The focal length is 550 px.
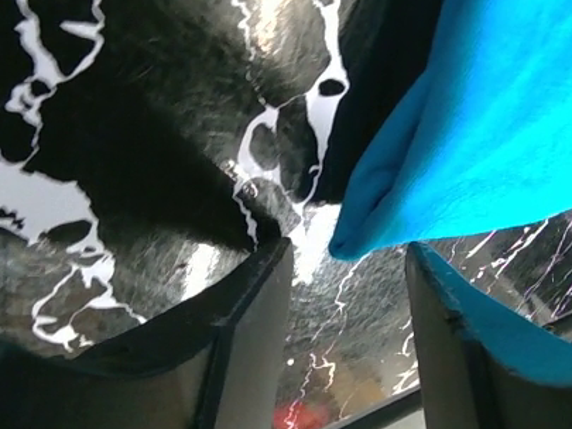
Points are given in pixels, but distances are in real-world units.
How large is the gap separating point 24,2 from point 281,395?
0.18m

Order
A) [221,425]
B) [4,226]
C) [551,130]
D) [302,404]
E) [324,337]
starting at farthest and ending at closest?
[302,404] > [324,337] > [551,130] > [4,226] > [221,425]

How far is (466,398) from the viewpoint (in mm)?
67

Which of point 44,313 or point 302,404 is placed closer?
point 44,313

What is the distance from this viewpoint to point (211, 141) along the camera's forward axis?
0.12 m

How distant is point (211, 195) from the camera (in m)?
0.13

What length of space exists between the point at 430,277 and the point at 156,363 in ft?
0.20

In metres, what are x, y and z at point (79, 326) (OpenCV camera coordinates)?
(-0.047, 0.026, 0.136)

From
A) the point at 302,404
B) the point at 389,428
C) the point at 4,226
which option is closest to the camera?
the point at 4,226

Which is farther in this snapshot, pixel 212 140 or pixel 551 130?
pixel 551 130

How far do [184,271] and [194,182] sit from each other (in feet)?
0.10

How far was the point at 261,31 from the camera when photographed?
10.1 centimetres

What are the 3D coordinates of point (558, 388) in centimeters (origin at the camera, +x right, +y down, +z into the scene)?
(2.1, 1.4, 4.2)

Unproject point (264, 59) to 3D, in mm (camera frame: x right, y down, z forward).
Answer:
(-4, -30, 106)

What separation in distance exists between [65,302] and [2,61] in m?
0.06

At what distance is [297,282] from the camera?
0.562ft

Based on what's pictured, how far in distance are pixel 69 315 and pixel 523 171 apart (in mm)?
128

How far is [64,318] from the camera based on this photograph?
131 millimetres

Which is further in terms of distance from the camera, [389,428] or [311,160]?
[389,428]

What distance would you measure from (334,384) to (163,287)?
0.439 ft

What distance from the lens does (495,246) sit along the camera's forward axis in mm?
235

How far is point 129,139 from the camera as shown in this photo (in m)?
0.10

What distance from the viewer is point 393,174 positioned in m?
0.14
